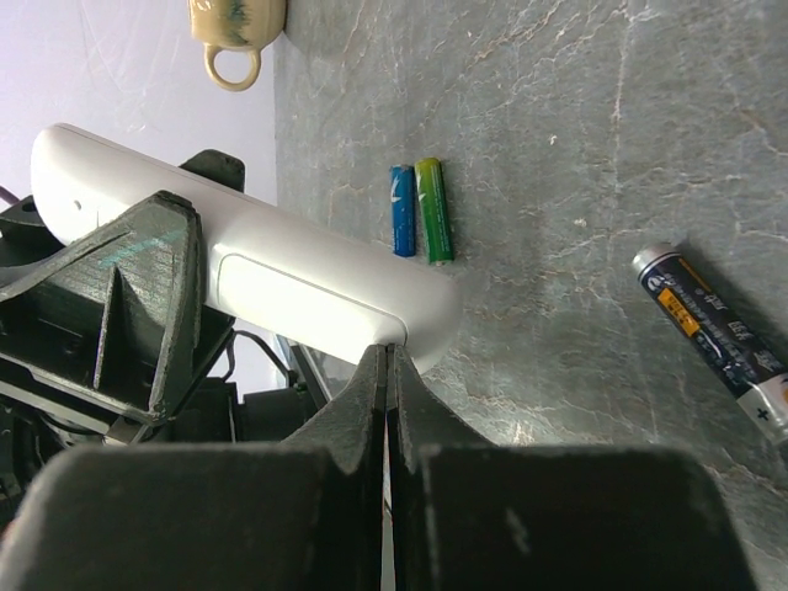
How far left or right should I steer the arm to line up with the white remote control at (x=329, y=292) (cm)?
-> 1.6 centimeters left
How far ahead along the tool axis is the white remote control from the TCP (cm)?
-> 1.0 centimeters
